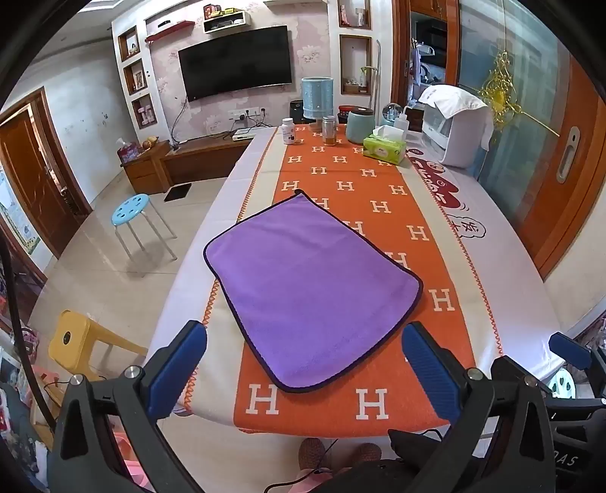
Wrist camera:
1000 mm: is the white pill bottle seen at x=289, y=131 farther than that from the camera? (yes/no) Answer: no
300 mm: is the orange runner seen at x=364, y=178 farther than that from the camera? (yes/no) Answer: yes
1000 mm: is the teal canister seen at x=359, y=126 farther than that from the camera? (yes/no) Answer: no
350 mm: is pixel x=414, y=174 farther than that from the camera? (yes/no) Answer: yes
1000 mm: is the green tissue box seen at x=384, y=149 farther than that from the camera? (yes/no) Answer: no
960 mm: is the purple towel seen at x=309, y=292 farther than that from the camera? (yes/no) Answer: no
